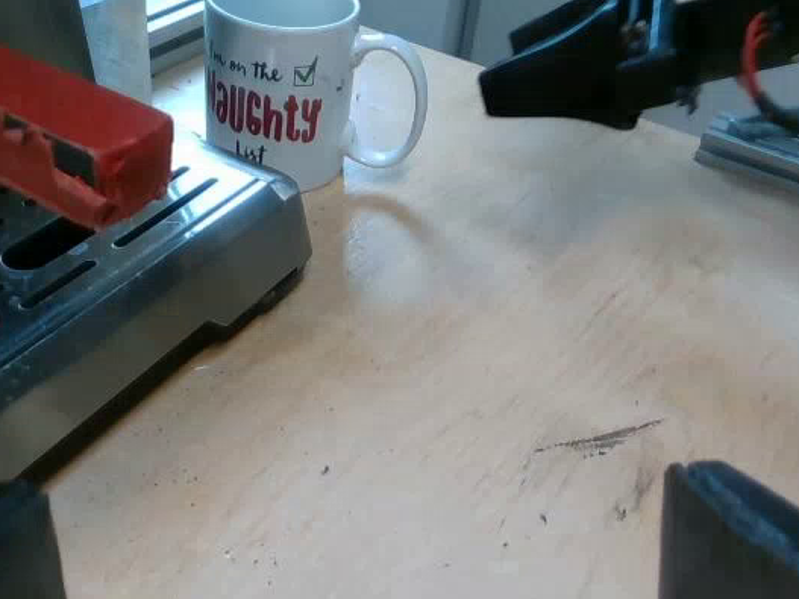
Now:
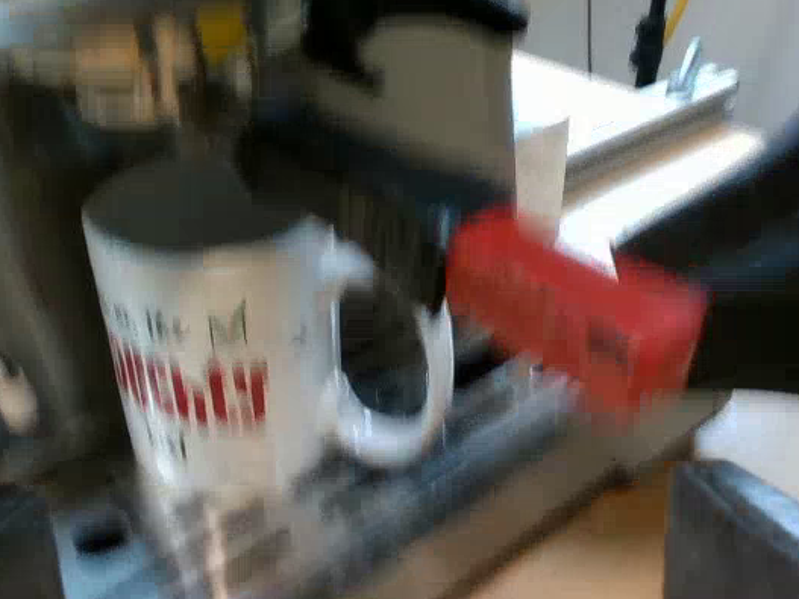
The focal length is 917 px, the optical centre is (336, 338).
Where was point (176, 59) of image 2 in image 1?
out of view
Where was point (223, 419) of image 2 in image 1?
out of view
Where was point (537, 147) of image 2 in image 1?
[112, 18]
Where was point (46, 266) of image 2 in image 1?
out of view
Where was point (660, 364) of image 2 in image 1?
[127, 187]
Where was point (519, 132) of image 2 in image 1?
[90, 1]
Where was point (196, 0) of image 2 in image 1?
out of view
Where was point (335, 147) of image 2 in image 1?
out of view
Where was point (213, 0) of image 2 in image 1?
out of view
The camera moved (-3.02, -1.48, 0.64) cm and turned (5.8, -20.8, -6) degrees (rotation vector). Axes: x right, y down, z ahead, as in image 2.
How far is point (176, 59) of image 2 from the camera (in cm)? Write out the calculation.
Match in image 1: out of view, so can't triangulate
Depth: about 21.4 cm
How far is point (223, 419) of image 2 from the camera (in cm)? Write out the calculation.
Match in image 1: out of view, so can't triangulate
Depth: about 30.6 cm
